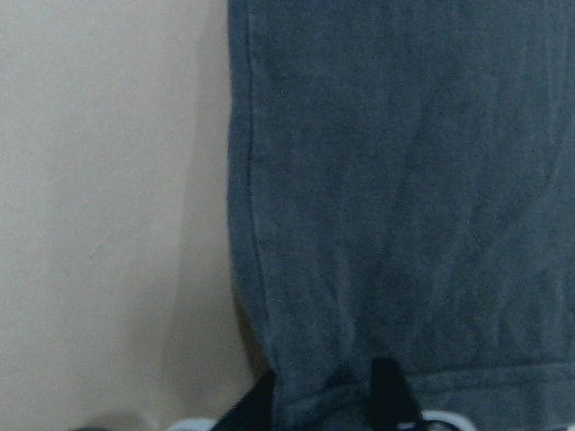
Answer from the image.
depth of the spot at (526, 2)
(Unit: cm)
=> 19.9 centimeters
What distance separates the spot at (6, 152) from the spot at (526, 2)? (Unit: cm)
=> 19.3 centimeters
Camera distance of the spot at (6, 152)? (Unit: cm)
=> 13.6 centimeters
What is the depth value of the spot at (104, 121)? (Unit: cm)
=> 14.5 centimeters
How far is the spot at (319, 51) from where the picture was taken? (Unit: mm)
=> 169 millimeters
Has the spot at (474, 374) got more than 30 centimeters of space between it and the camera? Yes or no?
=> no
